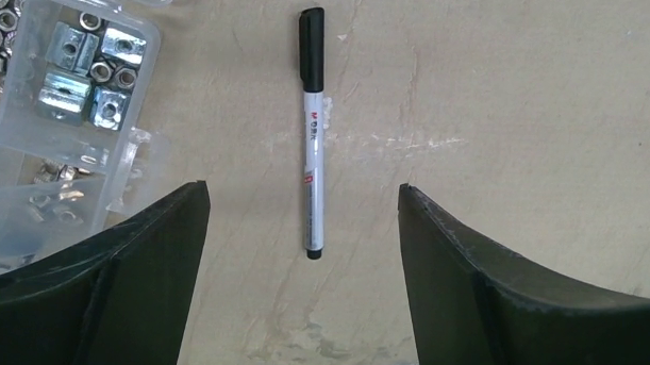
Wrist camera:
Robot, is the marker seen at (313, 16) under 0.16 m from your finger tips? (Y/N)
Y

